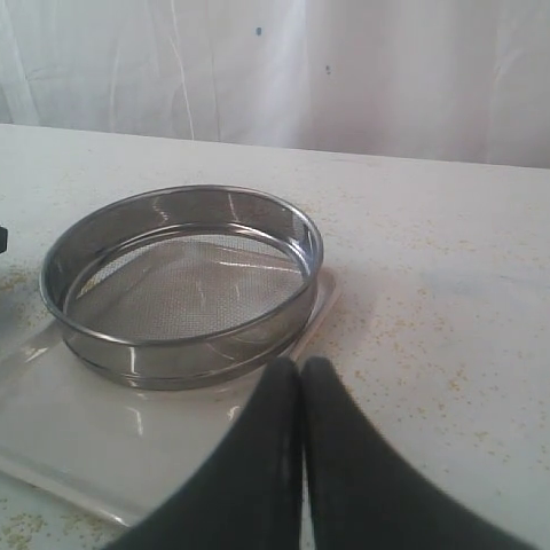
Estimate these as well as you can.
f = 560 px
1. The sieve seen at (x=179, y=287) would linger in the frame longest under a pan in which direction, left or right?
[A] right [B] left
[B]
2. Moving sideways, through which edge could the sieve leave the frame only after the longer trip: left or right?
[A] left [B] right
[B]
